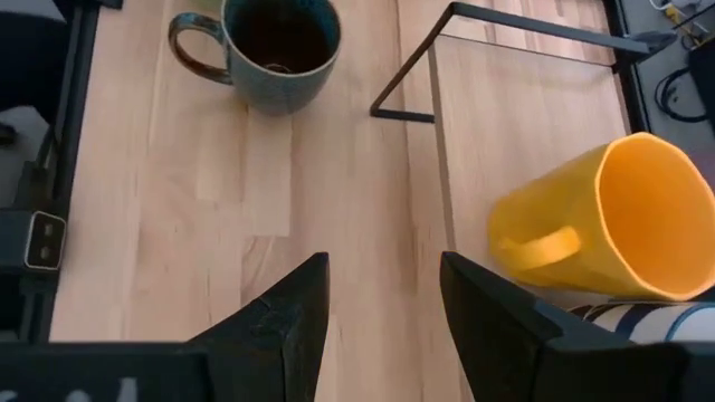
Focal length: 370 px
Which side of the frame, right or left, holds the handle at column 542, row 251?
right

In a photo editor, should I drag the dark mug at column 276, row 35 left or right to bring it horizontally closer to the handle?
right

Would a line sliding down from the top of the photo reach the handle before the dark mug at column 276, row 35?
no

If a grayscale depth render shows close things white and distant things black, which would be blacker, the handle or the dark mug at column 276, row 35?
the dark mug

